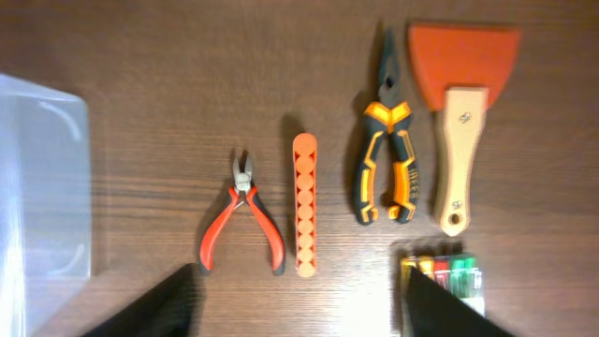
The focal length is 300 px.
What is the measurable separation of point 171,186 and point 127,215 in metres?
0.046

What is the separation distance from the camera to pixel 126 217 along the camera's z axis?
263 millimetres

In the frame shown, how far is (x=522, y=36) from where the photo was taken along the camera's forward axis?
27.0 cm

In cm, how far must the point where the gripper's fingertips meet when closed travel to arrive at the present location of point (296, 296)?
20.7

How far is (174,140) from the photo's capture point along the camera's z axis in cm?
25.9

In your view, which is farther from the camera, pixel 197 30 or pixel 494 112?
pixel 494 112

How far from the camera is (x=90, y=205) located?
0.260 metres

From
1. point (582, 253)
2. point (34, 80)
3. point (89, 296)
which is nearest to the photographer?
point (34, 80)

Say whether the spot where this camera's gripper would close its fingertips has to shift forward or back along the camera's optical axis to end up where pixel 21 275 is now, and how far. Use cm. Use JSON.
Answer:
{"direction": "forward", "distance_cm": 7.8}

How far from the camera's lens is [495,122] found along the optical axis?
0.910ft

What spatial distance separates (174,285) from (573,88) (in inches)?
14.43

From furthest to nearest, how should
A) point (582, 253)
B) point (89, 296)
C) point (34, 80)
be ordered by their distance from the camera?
point (582, 253)
point (89, 296)
point (34, 80)

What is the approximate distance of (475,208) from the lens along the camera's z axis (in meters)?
0.286

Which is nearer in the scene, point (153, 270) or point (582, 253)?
point (153, 270)

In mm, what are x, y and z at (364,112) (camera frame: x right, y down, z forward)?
(58, -46, 258)

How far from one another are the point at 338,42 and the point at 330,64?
0.019 m

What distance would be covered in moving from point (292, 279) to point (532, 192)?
24.4 centimetres

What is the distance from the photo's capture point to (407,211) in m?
0.259

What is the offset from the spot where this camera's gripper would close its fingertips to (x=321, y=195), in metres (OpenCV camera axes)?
(0.022, -0.010, 0.179)

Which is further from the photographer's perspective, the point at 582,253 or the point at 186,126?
the point at 582,253

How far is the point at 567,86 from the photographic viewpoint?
0.278m

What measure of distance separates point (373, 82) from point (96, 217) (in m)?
0.268

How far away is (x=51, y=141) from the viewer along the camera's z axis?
0.230 m

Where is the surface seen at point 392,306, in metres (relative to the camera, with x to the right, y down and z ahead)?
(0.093, 0.135, 0.292)

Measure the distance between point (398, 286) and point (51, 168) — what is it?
1.021ft

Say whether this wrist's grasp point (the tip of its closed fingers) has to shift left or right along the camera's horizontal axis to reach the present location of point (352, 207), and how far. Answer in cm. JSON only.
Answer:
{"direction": "right", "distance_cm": 5.1}

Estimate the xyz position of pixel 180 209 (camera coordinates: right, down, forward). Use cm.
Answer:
(-10.2, 3.7, 26.6)
